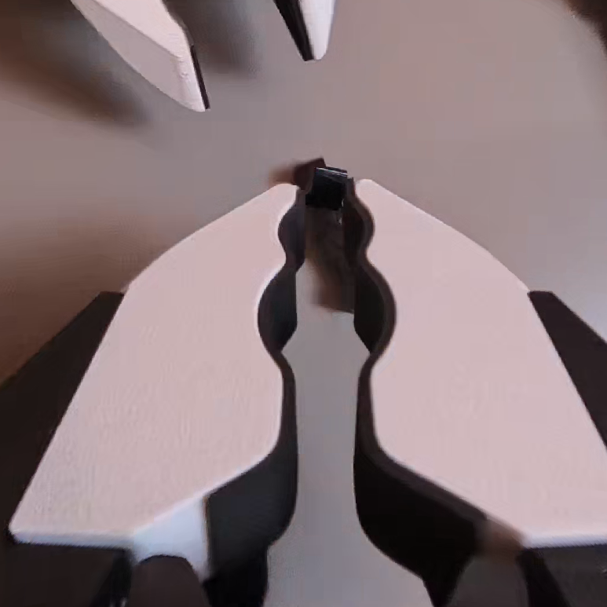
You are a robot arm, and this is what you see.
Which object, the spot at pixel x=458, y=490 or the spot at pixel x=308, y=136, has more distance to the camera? The spot at pixel x=308, y=136.
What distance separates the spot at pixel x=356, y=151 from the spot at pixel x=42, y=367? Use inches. ~5.5 inches.
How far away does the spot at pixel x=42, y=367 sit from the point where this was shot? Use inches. ~3.4 inches.
